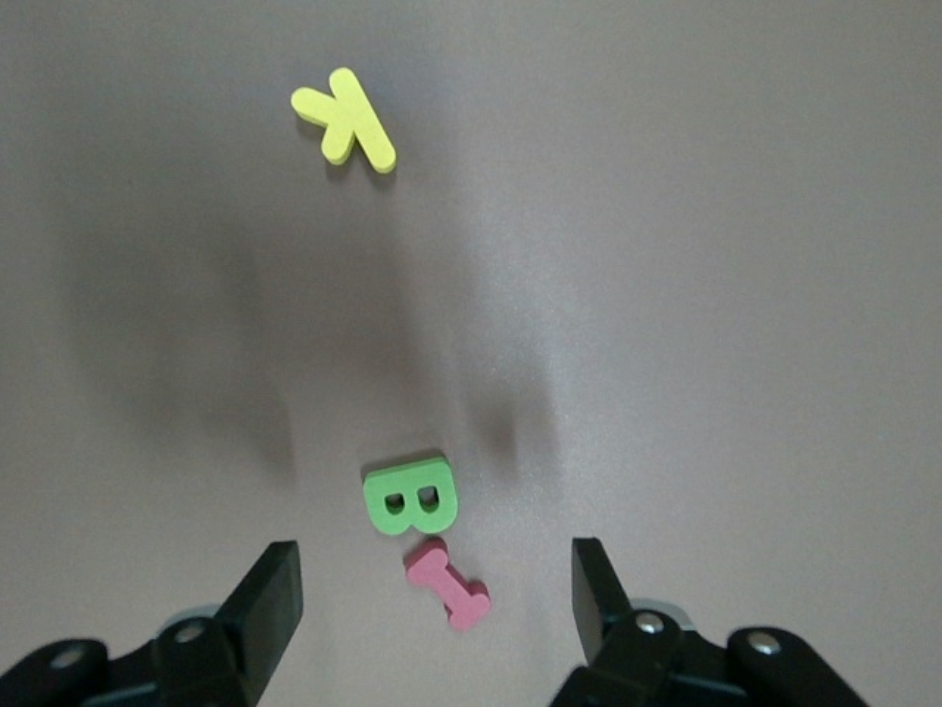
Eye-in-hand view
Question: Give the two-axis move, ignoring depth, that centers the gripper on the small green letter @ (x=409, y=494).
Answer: 0.4 inches left / 0.3 inches up

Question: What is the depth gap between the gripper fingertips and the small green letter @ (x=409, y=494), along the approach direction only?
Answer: roughly 1.3 inches

